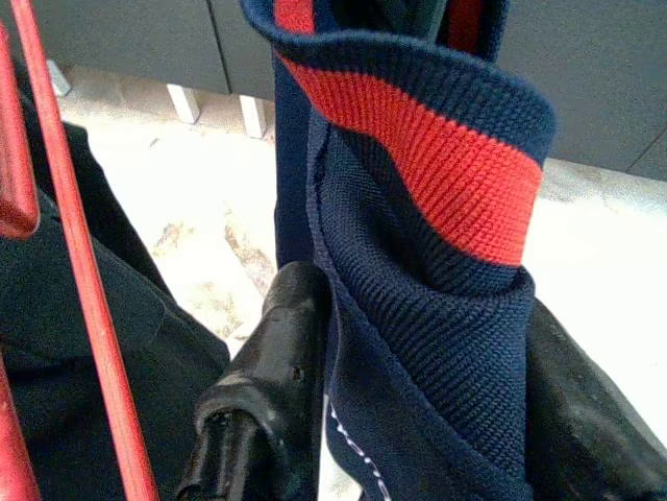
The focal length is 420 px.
Say the depth of the spot at column 232, row 224. No need to be exact. Answer: 37 in
what is distance of the spot at column 657, row 129 to the camera
No need to be exact. Answer: 26 in
Next: the spot at column 417, row 377 or the spot at column 208, row 139, which is closer to the camera? Answer: the spot at column 417, row 377
From this vantage point, how far off is the navy garment at column 416, row 210? No need to be exact. Answer: 2 in
Can you tell how far the spot at column 212, row 19 is from the camera? No need to be exact. Answer: 28 in
Tell me the distance from the camera to the spot at column 646, row 235. No need to be exact. Answer: 35 in
How far is the spot at column 417, row 377 from the spot at column 646, row 235? No need to be exact. Answer: 42 in
Find the distance between the spot at column 199, row 32 and the camera. No need to be exact. Answer: 29 in
